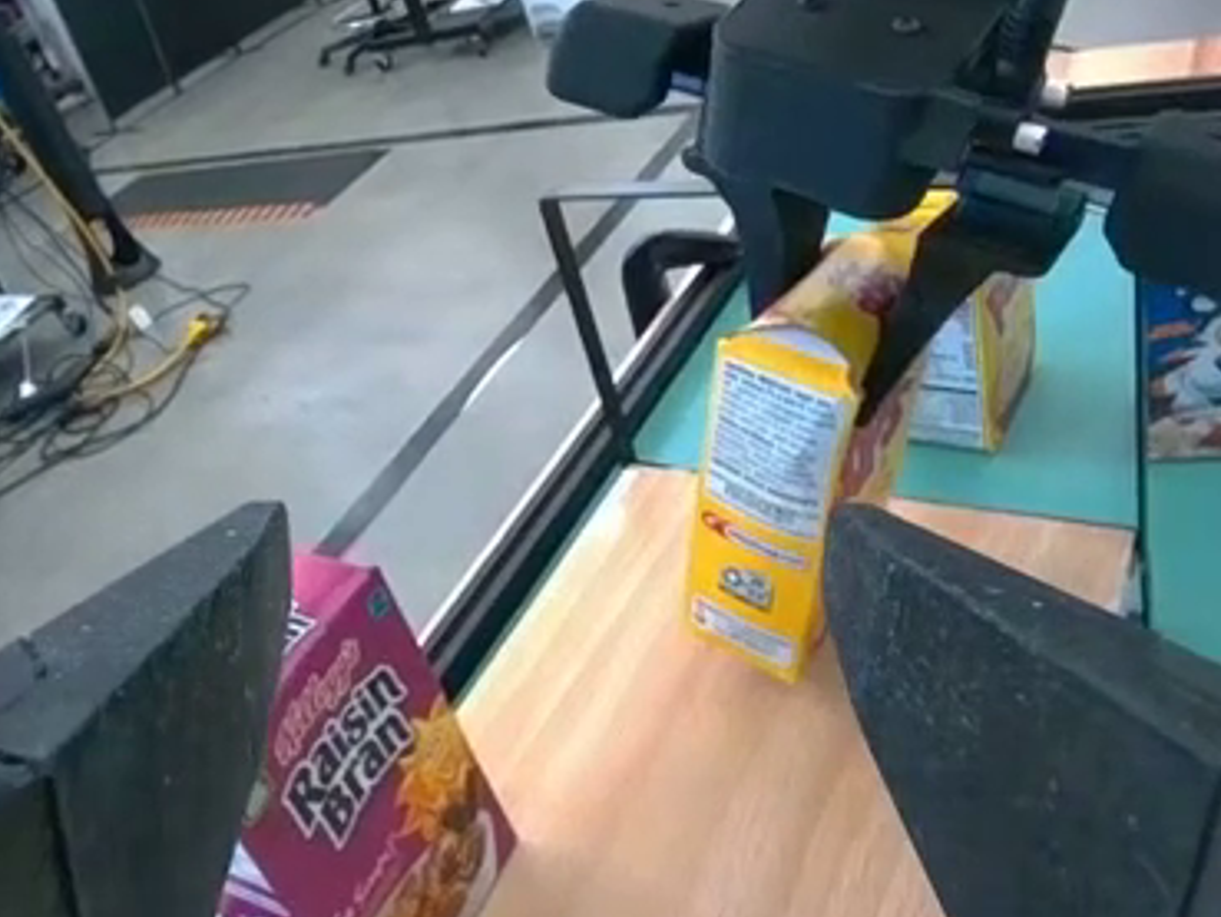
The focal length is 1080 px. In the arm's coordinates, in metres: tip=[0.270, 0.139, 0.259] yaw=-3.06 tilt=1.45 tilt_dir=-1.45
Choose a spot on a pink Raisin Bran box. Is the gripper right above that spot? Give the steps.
Pink Raisin Bran box: pixel (375, 842)
Where the gripper would land: below the picture
Offset right in the picture: about -0.086 m
Offset up in the picture: about 0.102 m
Picture right, in the arm's axes = (cos(yaw), sin(yaw)) = (cos(-3.06), sin(-3.06)) = (-0.997, -0.082)
Picture up, in the arm's axes = (-sin(yaw), cos(yaw)) = (0.082, -0.997)
Move = offset right * picture right + offset up * picture up = -0.086 * (-0.997, -0.082) + 0.102 * (0.082, -0.997) = (0.094, -0.095) m
Goal = tip + move = (0.270, 0.139) + (0.094, -0.095) = (0.364, 0.044) m
Distance to move = sqrt(0.094^2 + (-0.095)^2) = 0.134 m
Lined up (within 0.02 m)? 0.134 >= 0.02, so no
